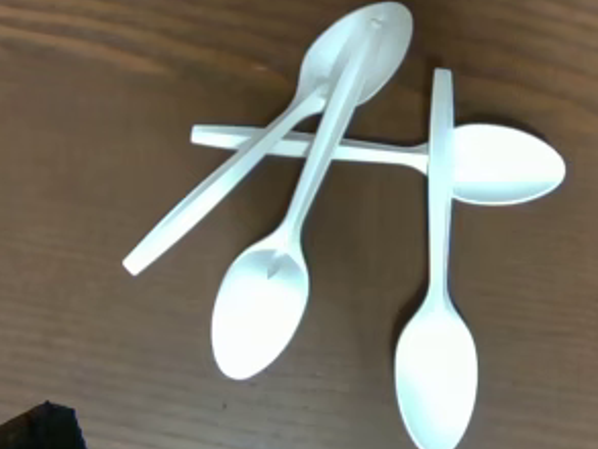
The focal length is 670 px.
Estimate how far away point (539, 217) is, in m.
0.31
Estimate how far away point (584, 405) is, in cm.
30.0
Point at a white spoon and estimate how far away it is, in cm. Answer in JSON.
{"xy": [433, 350], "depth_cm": 28.5}
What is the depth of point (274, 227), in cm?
29.8
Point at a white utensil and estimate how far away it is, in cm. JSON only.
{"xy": [337, 45], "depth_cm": 30.2}
